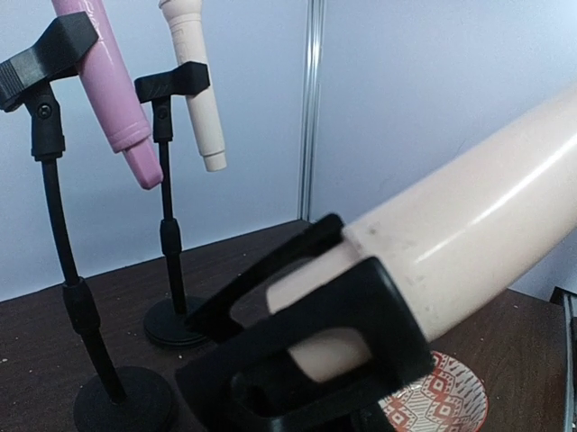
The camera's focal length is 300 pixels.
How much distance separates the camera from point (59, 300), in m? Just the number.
0.384
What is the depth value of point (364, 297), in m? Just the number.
0.046
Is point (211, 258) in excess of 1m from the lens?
No
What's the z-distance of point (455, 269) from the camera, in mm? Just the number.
47
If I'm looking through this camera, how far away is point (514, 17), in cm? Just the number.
41.6
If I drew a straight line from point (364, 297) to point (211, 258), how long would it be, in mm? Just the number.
575
